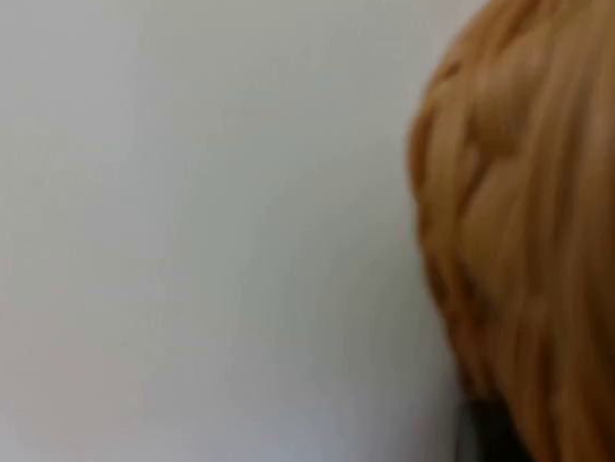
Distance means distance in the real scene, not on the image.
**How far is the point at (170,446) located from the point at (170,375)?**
15 millimeters

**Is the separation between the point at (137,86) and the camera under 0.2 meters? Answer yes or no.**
yes

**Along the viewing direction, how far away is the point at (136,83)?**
107 millimeters

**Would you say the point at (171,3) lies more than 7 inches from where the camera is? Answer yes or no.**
no

